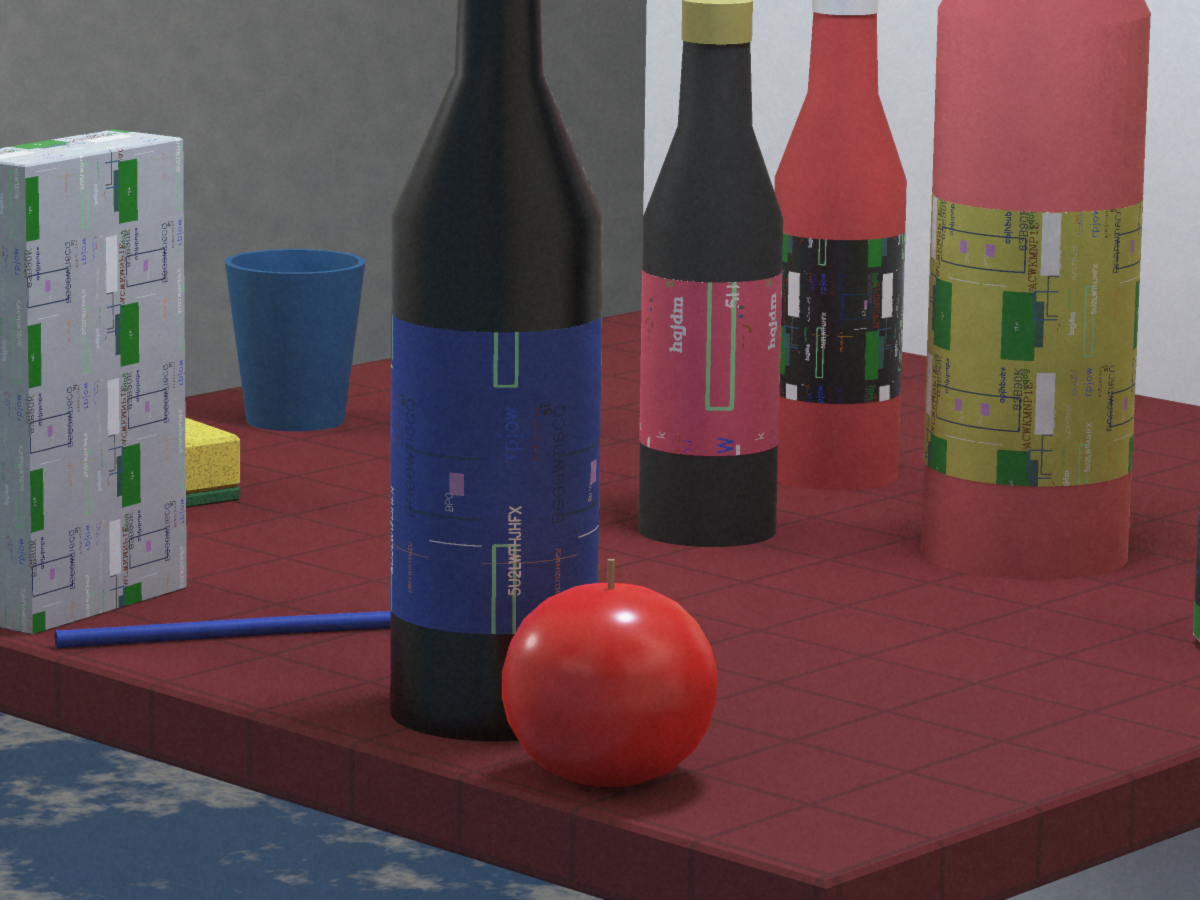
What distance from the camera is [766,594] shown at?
5.700 feet

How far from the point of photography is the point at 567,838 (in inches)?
57.22

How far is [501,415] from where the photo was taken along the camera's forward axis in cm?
150.0

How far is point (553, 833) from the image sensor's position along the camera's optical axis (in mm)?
1458

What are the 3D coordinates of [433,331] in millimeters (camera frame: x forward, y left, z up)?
(1500, 59, 42)

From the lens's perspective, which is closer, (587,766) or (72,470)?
(587,766)

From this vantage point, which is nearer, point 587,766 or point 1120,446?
point 587,766

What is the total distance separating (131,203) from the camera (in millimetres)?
1672

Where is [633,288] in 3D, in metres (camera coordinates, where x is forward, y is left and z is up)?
(5.831, -0.046, 0.222)

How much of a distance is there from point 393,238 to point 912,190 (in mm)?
744

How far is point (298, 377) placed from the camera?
2019 mm

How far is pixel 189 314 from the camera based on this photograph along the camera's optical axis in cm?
521.8

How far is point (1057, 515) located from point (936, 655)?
138 millimetres

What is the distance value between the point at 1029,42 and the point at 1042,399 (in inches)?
5.82

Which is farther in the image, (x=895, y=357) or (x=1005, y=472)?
(x=895, y=357)

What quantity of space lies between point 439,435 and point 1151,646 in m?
0.33

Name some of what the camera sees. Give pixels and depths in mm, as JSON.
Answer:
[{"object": "cup", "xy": [295, 334], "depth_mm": 2011}, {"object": "box", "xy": [91, 377], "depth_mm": 1667}]

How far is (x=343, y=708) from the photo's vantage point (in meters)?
1.56
